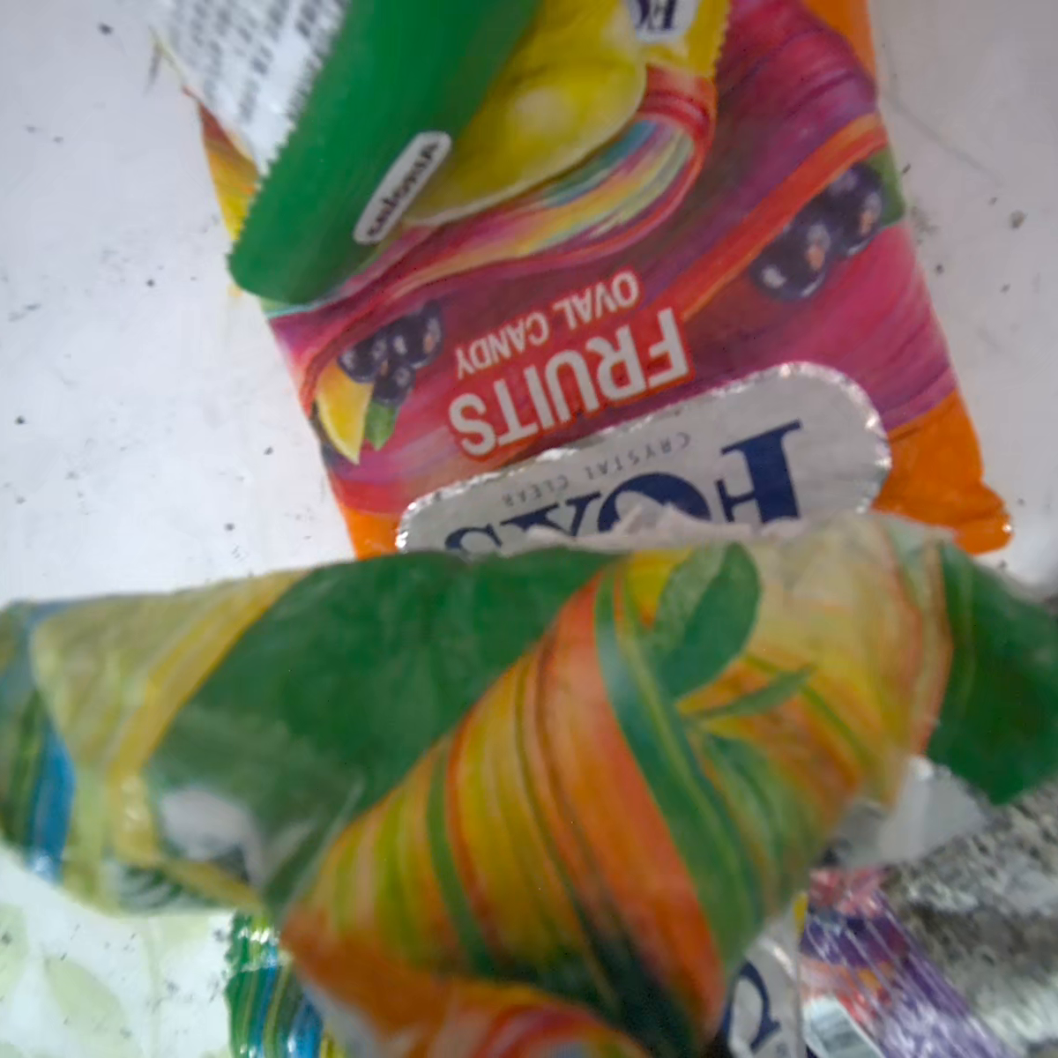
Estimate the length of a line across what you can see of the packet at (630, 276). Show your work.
Physical size ~ 12.0 cm
Edges: (237, 280), (921, 274)
Size in pixels = sqrt((921 - 237)**2 + (280 - 274)**2) = 684 px
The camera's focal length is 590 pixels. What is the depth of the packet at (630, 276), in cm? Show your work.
Distance from the camera = focal length * physical size / size in pixels = 590 * 12.0 / 684 = 10.4 cm
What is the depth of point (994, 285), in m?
0.117
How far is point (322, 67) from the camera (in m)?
0.081
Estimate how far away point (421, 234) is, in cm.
10.7
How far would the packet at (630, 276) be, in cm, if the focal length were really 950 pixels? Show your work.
Distance from the camera = focal length * physical size / size in pixels = 950 * 12.0 / 684 = 16.7 cm
